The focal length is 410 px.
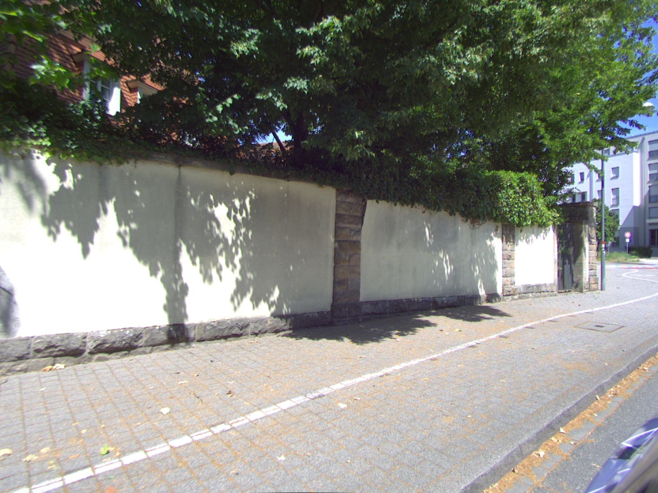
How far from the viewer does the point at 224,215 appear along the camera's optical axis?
565 cm

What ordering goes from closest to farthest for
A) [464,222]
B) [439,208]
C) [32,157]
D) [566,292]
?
1. [32,157]
2. [439,208]
3. [464,222]
4. [566,292]

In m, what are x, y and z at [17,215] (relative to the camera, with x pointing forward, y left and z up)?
(4.11, 3.27, 0.31)

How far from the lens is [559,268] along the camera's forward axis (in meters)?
12.6

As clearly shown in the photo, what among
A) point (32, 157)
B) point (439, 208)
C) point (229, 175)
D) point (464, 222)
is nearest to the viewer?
point (32, 157)

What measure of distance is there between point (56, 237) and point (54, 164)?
78cm

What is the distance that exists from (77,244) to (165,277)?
108cm

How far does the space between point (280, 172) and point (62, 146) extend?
2860 mm

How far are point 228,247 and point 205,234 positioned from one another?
0.39 metres

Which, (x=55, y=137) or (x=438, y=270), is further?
(x=438, y=270)

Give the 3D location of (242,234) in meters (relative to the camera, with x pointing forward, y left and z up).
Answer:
(5.84, 1.26, 0.17)

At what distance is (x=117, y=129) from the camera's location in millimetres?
5243

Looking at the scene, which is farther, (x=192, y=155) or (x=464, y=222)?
(x=464, y=222)

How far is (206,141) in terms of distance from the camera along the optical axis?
5831 millimetres

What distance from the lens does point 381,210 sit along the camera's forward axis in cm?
758

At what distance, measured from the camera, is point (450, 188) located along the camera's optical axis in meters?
8.83

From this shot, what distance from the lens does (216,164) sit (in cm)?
552

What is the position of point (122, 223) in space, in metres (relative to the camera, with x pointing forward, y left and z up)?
(4.80, 2.50, 0.26)

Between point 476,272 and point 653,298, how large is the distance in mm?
5960

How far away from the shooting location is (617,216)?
178ft

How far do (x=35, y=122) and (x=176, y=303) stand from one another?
99.2 inches

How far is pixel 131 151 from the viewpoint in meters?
4.84

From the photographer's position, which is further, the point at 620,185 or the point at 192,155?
the point at 620,185
